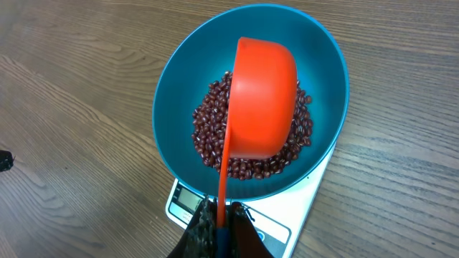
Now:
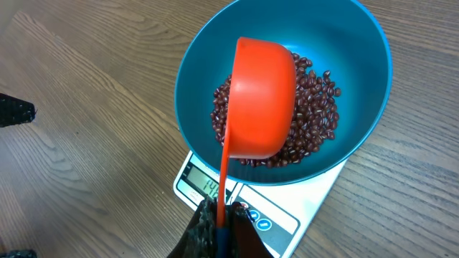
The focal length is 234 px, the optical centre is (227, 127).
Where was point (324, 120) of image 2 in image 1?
[299, 127]
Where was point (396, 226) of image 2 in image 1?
[384, 221]
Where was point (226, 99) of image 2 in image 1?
[204, 119]
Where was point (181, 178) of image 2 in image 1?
[172, 201]
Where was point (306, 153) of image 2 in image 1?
[286, 162]
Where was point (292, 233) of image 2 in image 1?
[285, 243]
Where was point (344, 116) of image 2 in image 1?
[317, 121]
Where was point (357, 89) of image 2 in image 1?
[325, 95]
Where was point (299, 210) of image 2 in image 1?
[289, 218]
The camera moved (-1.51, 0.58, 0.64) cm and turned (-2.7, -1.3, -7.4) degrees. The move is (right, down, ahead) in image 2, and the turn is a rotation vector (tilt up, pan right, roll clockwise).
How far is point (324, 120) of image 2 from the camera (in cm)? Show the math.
Same point in image 1: (299, 127)
Lens distortion: small
Without the rotation = (299, 127) rotated by (2.7, 1.3, 7.4) degrees = (305, 126)
Parallax in x = 305 - 324 = -19 px
Pixels from centre = 305 - 227 = 78 px
Depth = (focal length · move right - pixels from centre · move ahead) / parallax = (234 · (-1.51) - 78 · 0.64) / (-19) = (-353.34 - 49.92) / (-19) = -403.26 / (-19) = 21.2 cm
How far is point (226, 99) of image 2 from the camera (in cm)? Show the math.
Same point in image 1: (204, 119)
Lens distortion: small
Without the rotation = (204, 119) rotated by (2.7, 1.3, 7.4) degrees = (211, 105)
Parallax in x = 211 - 226 = -15 px
Pixels from centre = 211 - 227 = -16 px
Depth = (focal length · move right - pixels from centre · move ahead) / parallax = (234 · (-1.51) - (-16) · 0.64) / (-15) = (-353.34 - (-10.24)) / (-15) = -343.1 / (-15) = 22.9 cm
